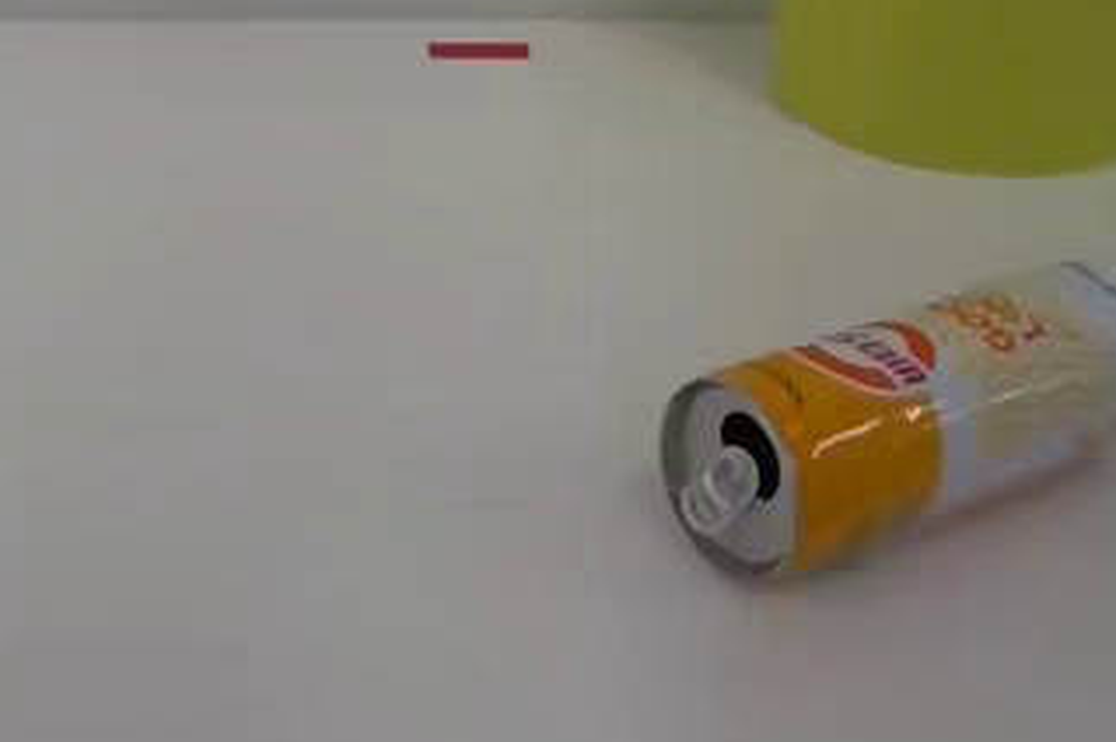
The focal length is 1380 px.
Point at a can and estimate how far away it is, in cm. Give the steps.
Position in the image: (820, 449)
Endpoints: (887, 321), (952, 514)
Size in the image = sqrt((952 - 887)^2 + (514 - 321)^2) = 204 px
Real size: about 5.1 cm
Depth = focal length * real size / size in the image = 1380 * 5.1 / 204 = 34.5 cm
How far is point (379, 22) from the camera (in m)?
0.646
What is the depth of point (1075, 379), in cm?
34.6
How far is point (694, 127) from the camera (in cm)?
55.5
